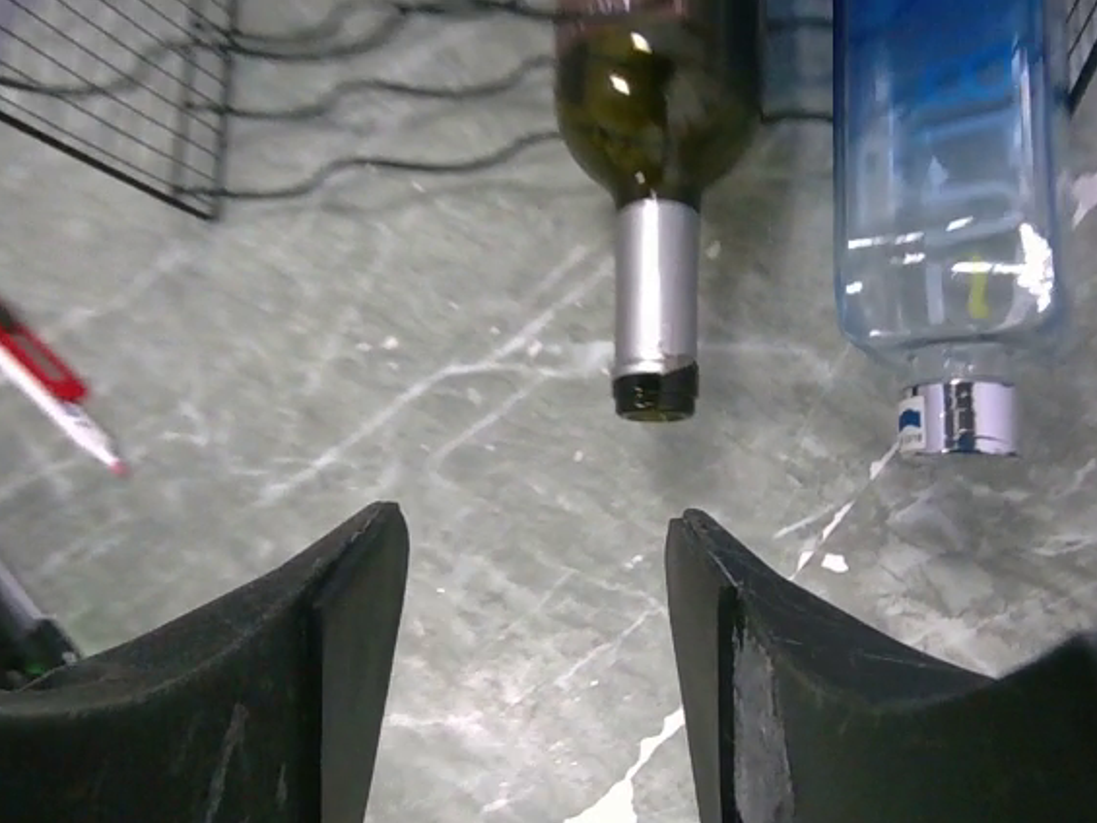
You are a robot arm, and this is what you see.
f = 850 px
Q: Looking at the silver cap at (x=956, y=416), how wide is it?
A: 0.021 m
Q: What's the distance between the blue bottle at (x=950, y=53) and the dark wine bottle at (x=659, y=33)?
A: 0.088 m
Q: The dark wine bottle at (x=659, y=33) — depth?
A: 0.269 m
